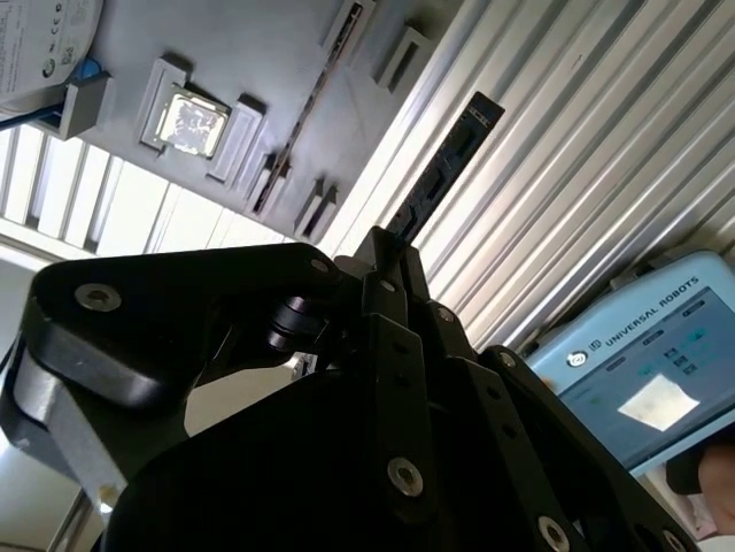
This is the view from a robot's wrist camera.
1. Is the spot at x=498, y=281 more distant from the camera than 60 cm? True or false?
False
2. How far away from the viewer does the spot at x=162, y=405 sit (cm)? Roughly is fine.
7
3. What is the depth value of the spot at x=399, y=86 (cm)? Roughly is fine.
26
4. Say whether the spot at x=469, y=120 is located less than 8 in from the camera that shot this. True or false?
True
